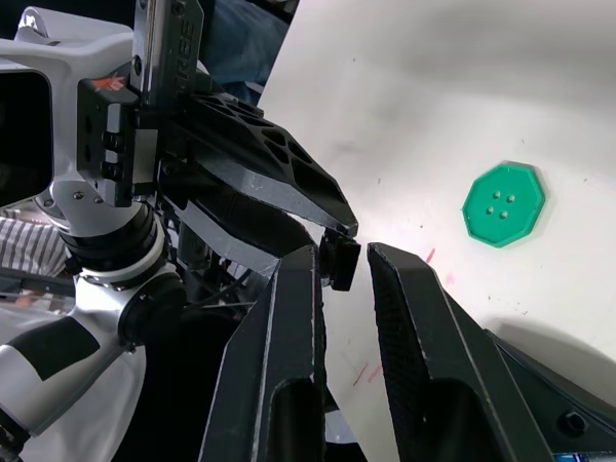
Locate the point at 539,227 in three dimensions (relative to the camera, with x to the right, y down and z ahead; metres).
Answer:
(0.118, -0.002, 0.202)

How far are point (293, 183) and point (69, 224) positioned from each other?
0.653ft

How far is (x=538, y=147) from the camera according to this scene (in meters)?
0.21

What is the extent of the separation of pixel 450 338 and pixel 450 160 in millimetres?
219

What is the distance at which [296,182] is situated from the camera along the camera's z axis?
4.53 inches

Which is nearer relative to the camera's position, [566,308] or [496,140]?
[566,308]

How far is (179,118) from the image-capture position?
0.444ft

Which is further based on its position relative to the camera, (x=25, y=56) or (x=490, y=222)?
(x=490, y=222)

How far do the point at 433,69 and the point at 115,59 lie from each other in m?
0.23

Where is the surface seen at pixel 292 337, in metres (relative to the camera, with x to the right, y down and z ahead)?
(-0.003, 0.017, 0.063)

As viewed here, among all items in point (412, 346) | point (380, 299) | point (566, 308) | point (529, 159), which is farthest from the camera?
point (529, 159)

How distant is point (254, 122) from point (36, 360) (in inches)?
10.14

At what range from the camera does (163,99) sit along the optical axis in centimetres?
13.6

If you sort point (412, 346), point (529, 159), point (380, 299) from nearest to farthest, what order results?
point (412, 346) → point (380, 299) → point (529, 159)

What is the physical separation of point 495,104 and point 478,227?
0.08m

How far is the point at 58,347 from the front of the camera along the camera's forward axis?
28.4 cm

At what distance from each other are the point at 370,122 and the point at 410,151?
0.214 ft

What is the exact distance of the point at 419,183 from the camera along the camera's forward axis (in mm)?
281

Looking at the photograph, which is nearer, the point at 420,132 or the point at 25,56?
the point at 25,56

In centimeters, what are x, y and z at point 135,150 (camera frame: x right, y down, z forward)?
(-6.0, -2.8, 13.6)

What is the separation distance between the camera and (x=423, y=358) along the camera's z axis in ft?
0.20

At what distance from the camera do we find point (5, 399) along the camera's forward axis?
10.10 inches

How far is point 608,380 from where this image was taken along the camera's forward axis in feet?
0.53
